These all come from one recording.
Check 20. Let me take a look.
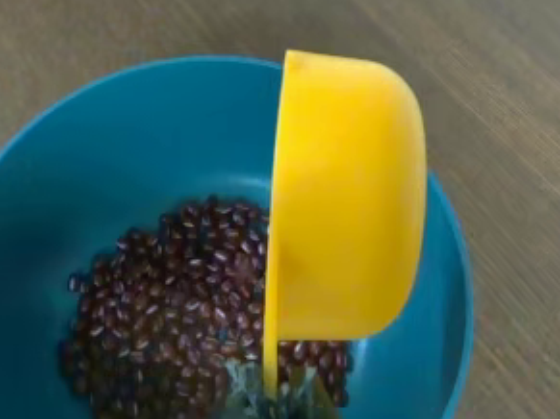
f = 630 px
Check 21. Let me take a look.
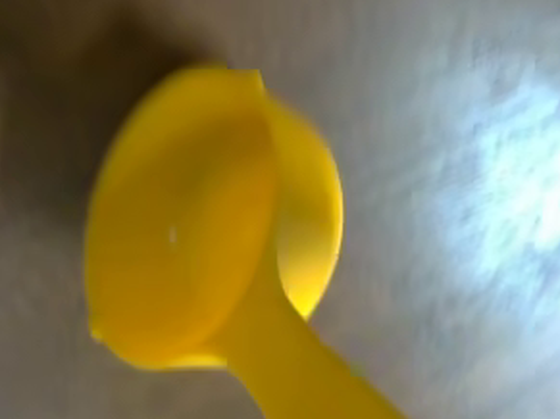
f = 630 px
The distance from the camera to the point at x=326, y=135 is 0.172 m.
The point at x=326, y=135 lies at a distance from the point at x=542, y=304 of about 0.098 m.
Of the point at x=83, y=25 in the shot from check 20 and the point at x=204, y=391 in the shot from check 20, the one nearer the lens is the point at x=204, y=391 in the shot from check 20.
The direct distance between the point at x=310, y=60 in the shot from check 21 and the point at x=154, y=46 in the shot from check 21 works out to 0.040 m.
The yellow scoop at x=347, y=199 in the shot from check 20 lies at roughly 0.106 m from the camera.
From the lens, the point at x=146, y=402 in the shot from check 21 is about 0.198 m away.
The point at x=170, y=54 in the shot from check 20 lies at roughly 0.354 m from the camera.
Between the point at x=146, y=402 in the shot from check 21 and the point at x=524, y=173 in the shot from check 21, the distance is 0.135 m.
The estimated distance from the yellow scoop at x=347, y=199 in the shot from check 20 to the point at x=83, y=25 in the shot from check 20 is 0.301 m.
